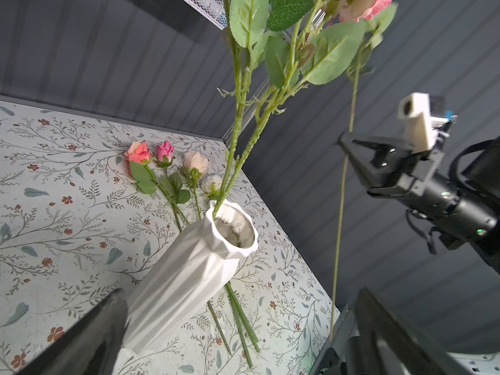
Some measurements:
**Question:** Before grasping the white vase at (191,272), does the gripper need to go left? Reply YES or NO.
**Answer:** YES

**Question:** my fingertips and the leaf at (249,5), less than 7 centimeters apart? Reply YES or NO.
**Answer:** NO

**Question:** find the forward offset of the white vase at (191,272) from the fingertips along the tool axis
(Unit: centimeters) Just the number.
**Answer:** 11.6

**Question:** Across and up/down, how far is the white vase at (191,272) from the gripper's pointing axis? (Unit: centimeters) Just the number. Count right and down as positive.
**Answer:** (-5.1, 11.8)

